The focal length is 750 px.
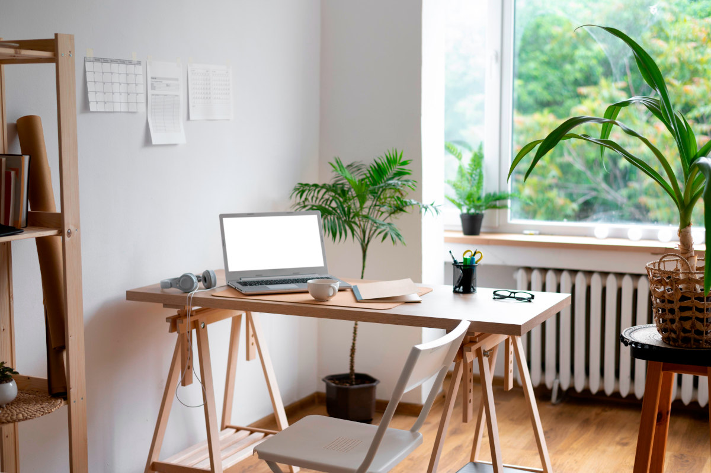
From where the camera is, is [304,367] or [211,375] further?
[304,367]

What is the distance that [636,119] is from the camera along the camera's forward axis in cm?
372

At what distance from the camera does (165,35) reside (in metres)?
2.79

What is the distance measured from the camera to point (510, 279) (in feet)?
13.1

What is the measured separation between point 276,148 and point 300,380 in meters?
1.16

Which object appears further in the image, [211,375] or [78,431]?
[211,375]

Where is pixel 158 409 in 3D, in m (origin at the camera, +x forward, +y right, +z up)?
(2.90, -0.77, -0.67)

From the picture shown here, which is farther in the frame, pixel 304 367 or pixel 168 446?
pixel 304 367

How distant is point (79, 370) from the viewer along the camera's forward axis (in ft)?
6.79

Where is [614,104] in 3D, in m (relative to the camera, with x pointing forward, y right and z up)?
(2.12, 0.74, 0.37)

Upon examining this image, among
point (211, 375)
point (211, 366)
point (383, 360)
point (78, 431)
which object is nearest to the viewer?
point (78, 431)

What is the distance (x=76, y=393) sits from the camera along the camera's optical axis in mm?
2062

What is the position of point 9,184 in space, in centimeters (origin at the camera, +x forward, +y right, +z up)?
(194, -90, 13)

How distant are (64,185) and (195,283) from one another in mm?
726

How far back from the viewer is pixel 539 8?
12.8ft

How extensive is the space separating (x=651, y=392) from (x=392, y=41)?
211 centimetres

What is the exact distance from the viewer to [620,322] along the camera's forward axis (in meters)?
3.66

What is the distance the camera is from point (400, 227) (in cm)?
358

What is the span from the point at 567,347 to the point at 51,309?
8.36 feet

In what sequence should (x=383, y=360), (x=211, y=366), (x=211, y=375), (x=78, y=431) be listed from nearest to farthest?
(x=78, y=431) < (x=211, y=375) < (x=211, y=366) < (x=383, y=360)

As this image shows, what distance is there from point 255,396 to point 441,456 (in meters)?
0.88

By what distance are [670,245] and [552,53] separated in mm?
1167

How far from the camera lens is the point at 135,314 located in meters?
2.75
